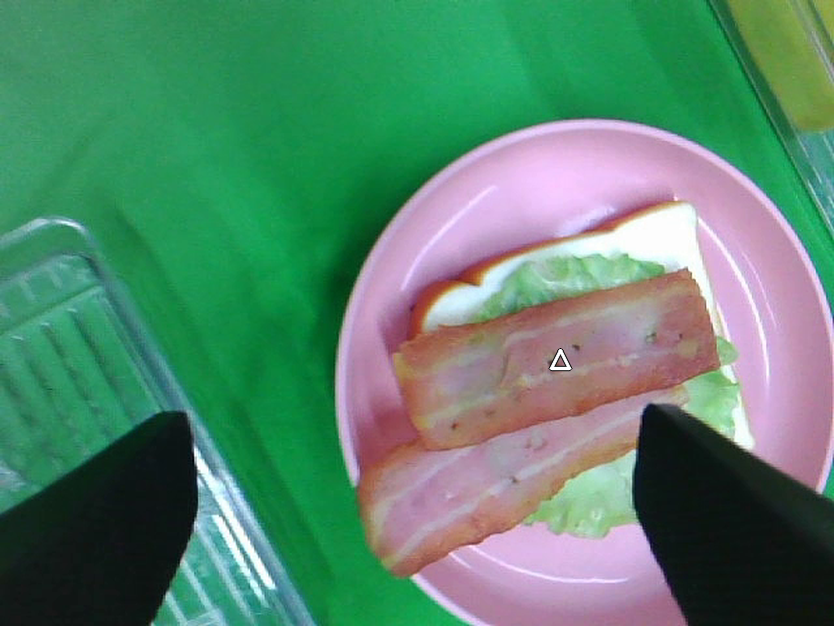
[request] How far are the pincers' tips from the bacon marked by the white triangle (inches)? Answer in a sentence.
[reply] It measures 5.5 in.
